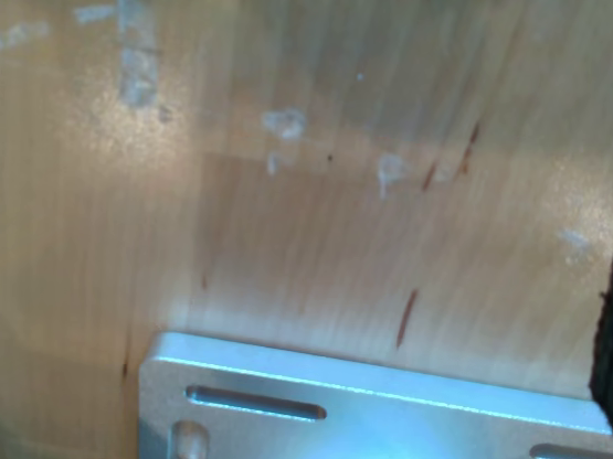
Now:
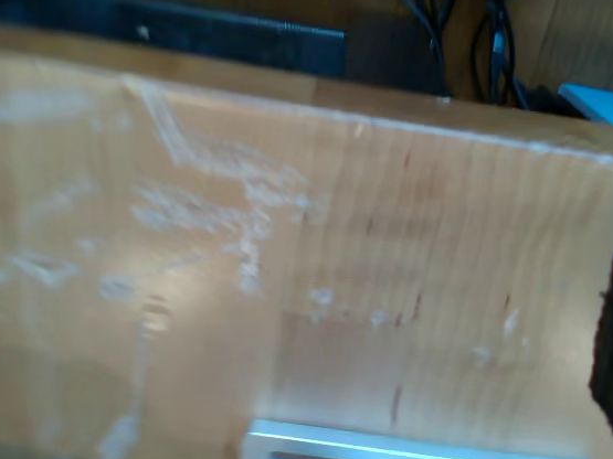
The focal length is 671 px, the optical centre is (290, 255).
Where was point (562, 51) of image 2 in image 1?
out of view
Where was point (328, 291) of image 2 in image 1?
[298, 116]
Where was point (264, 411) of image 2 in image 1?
[181, 318]
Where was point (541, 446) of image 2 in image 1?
out of view
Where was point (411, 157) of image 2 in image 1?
out of view
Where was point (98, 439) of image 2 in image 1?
out of view
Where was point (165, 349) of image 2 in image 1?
out of view
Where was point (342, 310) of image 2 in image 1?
[324, 152]
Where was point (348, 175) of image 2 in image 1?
out of view
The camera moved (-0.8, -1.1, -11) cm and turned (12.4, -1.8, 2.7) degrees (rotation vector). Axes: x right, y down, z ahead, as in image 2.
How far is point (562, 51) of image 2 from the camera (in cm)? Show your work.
Match in image 1: out of view, so can't triangulate
Depth ≈ 123.4 cm
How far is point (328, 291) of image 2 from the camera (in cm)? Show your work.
Match in image 1: (298, 116)
Lens distortion: small
Corrected for the turn = (298, 116) rotated by (-12.4, 1.8, -2.7) degrees = (316, 262)
Shift in y = 262 − 291 = -29 px
Pixels from centre = 262 − 255 = 7 px
Depth = (focal length × move down − pixels from centre × move ahead) ÷ shift = (671 × (-1.1) − 7 × (-11)) ÷ (-29) = (-738.1 − (-77)) ÷ (-29) = -661.1 ÷ (-29) = 22.8 cm
